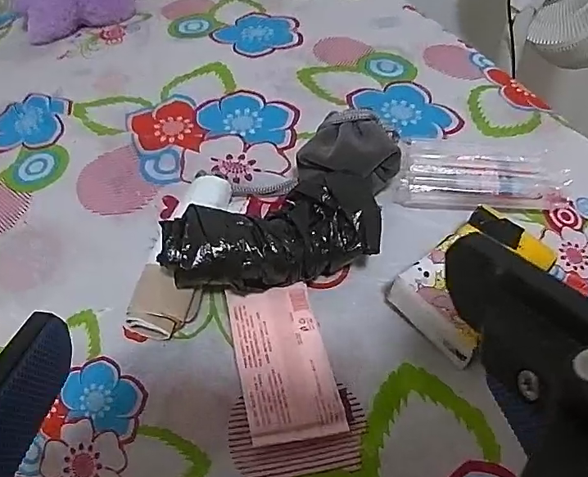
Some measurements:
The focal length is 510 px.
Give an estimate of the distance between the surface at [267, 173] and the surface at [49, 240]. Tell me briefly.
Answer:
139 mm
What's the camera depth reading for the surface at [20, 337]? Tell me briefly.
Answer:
Estimated at 96 mm.
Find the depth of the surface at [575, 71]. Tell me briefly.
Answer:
About 1062 mm from the camera.
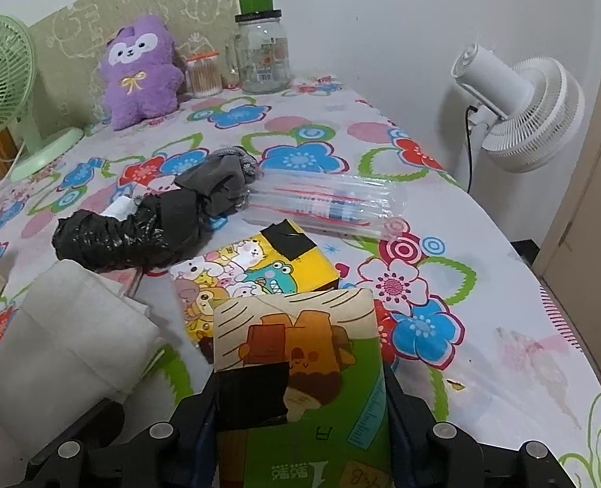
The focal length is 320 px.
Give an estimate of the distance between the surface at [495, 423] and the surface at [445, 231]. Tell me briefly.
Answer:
131 mm
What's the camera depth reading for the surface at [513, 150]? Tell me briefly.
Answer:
Estimated at 505 mm.
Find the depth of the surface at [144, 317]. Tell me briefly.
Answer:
About 127 mm from the camera.
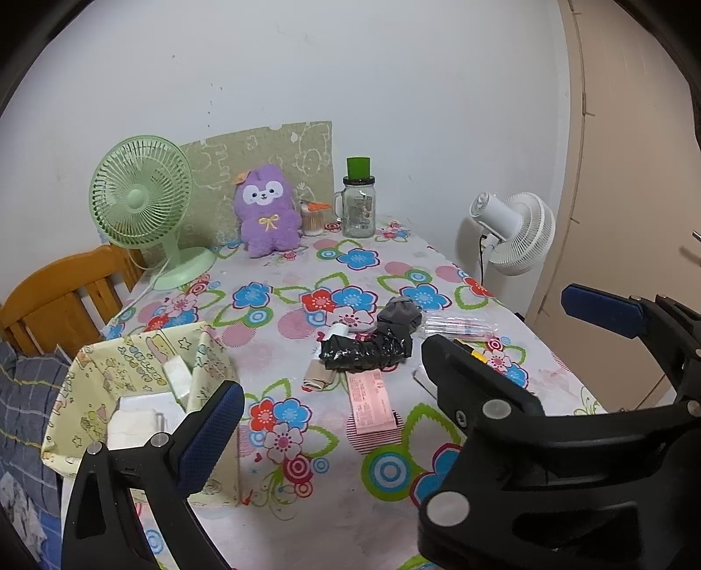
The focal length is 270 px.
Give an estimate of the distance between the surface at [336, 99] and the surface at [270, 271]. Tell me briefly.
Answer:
469 mm
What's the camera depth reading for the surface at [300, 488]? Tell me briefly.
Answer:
Estimated at 200 mm.
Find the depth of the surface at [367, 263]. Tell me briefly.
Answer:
About 523 mm from the camera.
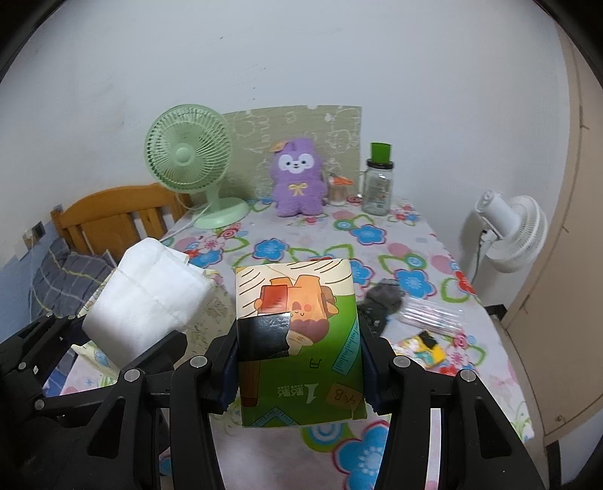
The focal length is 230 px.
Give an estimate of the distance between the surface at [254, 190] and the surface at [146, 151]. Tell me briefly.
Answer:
371 mm
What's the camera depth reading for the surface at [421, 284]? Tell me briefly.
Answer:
Estimated at 370 mm.
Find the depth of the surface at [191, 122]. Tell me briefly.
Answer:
About 396 mm from the camera.
